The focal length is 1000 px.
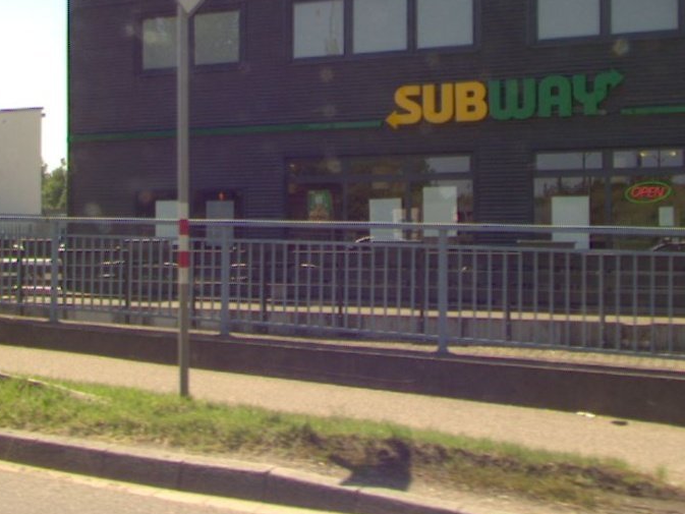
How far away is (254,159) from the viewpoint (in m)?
18.9

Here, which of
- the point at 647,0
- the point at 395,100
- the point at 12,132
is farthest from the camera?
the point at 12,132

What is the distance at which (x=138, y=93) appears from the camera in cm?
1976

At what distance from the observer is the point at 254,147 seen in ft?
62.0

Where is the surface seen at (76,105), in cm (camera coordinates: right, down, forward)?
(-554, -302, 2021)

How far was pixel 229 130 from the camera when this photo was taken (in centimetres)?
1894

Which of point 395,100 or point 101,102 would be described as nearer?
point 395,100

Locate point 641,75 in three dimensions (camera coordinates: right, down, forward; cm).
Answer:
(479, -283, 1658)

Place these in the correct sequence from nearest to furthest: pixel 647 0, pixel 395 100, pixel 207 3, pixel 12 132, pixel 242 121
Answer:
pixel 207 3 → pixel 647 0 → pixel 395 100 → pixel 242 121 → pixel 12 132

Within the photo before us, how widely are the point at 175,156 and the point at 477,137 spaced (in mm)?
5964

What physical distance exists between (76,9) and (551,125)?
32.5 ft

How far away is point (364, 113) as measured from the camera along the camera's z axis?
18.1m

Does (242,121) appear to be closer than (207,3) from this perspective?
No

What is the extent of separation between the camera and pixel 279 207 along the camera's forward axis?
18.8 m

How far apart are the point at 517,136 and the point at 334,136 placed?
3297mm

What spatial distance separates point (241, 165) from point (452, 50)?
4450mm

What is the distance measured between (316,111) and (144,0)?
14.4ft

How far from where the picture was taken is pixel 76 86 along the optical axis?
20218 millimetres

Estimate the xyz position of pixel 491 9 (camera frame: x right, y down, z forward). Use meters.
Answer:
(2.54, -4.12, 17.40)

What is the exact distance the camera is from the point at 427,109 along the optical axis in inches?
694

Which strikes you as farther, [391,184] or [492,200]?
[391,184]

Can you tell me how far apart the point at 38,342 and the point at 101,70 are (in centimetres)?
1082

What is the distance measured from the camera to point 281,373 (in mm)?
8976
